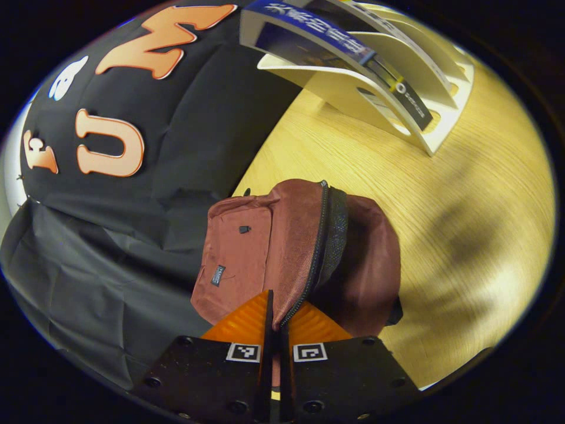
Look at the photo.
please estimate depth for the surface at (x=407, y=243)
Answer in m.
0.159 meters
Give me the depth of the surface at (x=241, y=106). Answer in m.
0.493 meters
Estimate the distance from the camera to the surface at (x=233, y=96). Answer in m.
0.454 meters
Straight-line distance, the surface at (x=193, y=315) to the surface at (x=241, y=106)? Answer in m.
0.870 meters
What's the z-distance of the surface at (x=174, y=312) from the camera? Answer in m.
0.551 meters
